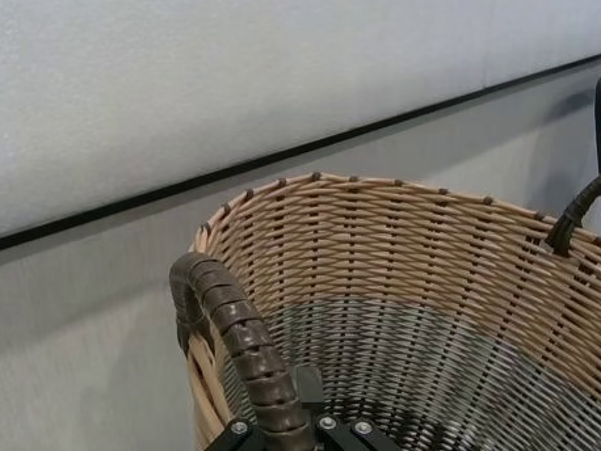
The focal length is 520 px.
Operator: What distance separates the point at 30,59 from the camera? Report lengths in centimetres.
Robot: 39.7 centimetres
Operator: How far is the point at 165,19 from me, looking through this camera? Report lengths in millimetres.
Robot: 458 millimetres
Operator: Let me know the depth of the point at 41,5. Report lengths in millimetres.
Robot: 389 millimetres
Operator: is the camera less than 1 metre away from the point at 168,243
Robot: Yes
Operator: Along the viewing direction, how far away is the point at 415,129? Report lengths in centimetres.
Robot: 80.8 centimetres
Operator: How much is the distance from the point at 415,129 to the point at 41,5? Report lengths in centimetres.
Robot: 56.6 centimetres
